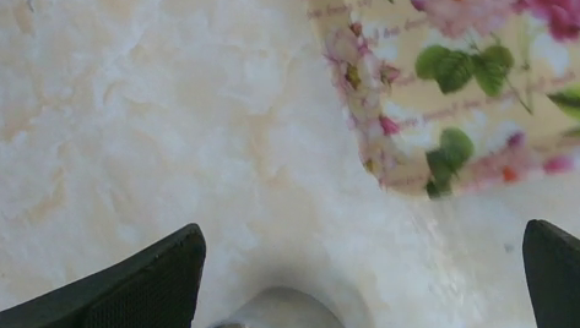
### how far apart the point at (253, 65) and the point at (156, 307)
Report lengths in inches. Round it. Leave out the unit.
6

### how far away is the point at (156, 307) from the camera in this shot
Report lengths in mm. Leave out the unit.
119

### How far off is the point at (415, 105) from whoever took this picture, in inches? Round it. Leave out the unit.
8

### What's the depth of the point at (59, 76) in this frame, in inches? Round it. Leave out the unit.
13

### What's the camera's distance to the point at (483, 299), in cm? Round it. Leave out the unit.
22

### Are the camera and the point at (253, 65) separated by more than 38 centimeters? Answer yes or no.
No

